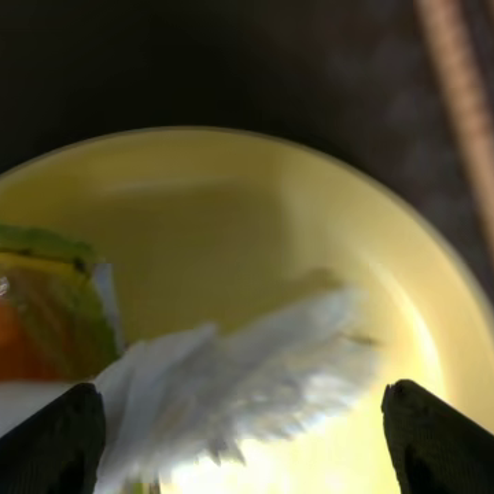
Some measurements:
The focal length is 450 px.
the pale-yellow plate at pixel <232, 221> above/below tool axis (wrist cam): 0.9 inches up
